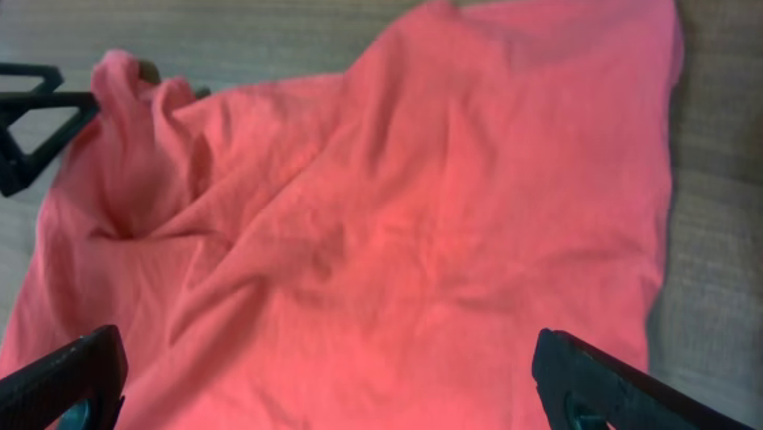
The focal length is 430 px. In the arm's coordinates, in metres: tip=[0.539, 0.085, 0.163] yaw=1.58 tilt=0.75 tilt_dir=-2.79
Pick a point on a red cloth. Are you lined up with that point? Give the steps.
Red cloth: at (330, 233)
Spot straight below the gripper: (425, 326)
Offset right in the picture ≈ -0.060 m
Offset up in the picture ≈ 0.058 m
Picture right, in the arm's axes = (cos(yaw), sin(yaw)) = (cos(1.58), sin(1.58)) = (-0.009, 1.000)
Picture up, in the arm's axes = (-sin(yaw), cos(yaw)) = (-1.000, -0.009)
Move = offset right * picture right + offset up * picture up = -0.060 * (-0.009, 1.000) + 0.058 * (-1.000, -0.009) = (-0.057, -0.061) m
Goal = tip + move = (0.539, 0.085) + (-0.057, -0.061) = (0.482, 0.024) m
Distance to move = sqrt((-0.057)^2 + (-0.061)^2) = 0.083 m
Lined up (within 0.02 m)? 0.083 >= 0.02, so no
